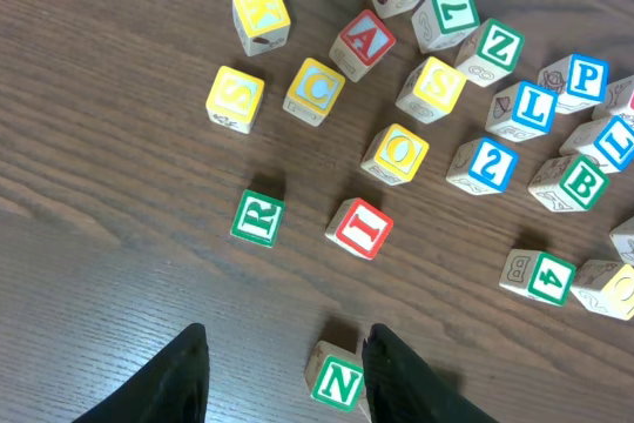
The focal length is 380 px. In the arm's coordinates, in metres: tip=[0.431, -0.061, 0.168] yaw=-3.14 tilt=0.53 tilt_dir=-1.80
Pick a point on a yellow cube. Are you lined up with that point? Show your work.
Yellow cube: at (235, 99)
Going straight down, the gripper lands at: (248, 273)
Offset right in the picture ≈ -0.012 m
Offset up in the picture ≈ 0.111 m
Picture right, in the arm's axes = (cos(yaw), sin(yaw)) = (cos(-3.14), sin(-3.14)) = (-1.000, -0.002)
Picture up, in the arm's axes = (-sin(yaw), cos(yaw)) = (0.002, -1.000)
Move = offset right * picture right + offset up * picture up = -0.012 * (-1.000, -0.002) + 0.111 * (0.002, -1.000) = (0.012, -0.111) m
Target = tip + move = (0.431, -0.061) + (0.012, -0.111) = (0.443, -0.172) m
Length of the move = sqrt(0.012^2 + (-0.111)^2) = 0.112 m
Lined up (within 0.02 m)? 0.112 >= 0.02, so no
